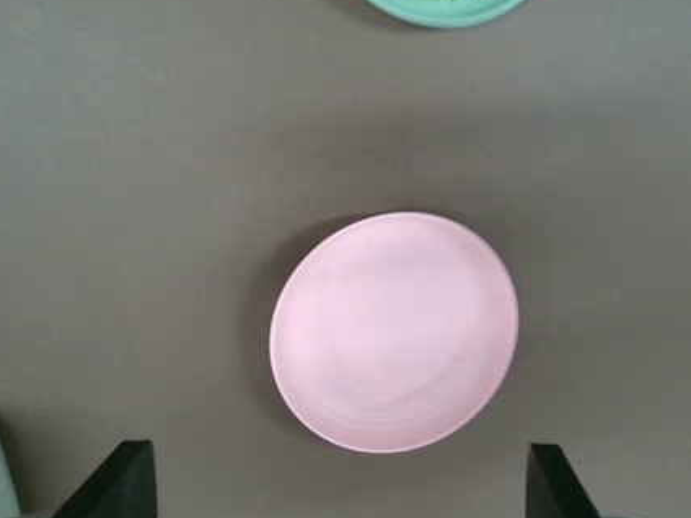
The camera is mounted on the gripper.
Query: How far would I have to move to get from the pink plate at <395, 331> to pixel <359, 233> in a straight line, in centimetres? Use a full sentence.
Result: Taking depth into account, the pink plate at <395, 331> and pixel <359, 233> are 8.8 centimetres apart.
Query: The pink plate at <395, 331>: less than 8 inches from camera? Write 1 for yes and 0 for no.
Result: 0
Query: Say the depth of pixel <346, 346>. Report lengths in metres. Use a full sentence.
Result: Measured from the camera, pixel <346, 346> is 0.509 metres away.
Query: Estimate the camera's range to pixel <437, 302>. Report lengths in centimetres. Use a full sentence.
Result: The camera sees pixel <437, 302> at a depth of 51.4 centimetres.
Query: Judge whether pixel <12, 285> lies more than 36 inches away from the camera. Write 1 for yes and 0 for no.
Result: 0
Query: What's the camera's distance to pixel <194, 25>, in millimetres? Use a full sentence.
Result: The z-distance from the camera to pixel <194, 25> is 439 millimetres.
